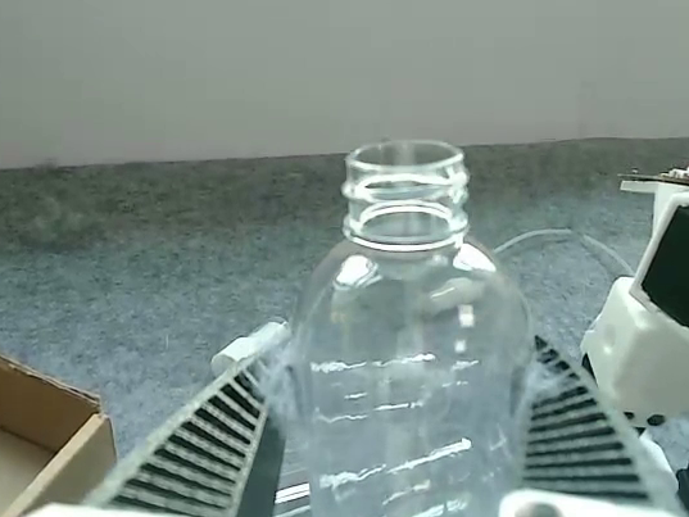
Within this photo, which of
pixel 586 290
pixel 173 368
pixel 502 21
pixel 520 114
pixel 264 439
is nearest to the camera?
pixel 264 439

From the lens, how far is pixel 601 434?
0.306ft

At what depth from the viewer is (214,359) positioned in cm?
26.5

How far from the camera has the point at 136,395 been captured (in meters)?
0.262

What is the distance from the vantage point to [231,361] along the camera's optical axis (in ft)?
0.845

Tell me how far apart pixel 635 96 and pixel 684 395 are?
1.458ft

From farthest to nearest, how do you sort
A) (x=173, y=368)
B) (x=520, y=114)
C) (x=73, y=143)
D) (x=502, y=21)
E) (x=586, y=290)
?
(x=520, y=114), (x=502, y=21), (x=73, y=143), (x=586, y=290), (x=173, y=368)

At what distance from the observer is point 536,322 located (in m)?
0.335

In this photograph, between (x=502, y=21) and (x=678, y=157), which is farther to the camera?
(x=678, y=157)

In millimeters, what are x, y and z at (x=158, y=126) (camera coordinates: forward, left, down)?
(431, 139, -99)

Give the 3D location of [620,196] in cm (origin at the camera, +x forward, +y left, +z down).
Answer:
(47.8, -22.3, -5.0)

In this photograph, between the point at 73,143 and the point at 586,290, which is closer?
the point at 586,290

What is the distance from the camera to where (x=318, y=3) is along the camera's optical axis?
16.42 inches

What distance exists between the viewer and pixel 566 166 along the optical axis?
1.679ft

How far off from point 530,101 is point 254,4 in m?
0.261

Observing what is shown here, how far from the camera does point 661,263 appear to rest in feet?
0.630

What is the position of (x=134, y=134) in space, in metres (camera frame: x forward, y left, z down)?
(0.428, 0.156, -0.092)

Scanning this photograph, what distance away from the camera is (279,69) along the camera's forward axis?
1.429 ft

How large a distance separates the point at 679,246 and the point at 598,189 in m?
0.319

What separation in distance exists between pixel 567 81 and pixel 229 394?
19.79 inches

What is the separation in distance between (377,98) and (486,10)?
0.349 ft

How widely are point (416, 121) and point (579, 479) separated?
0.439 m
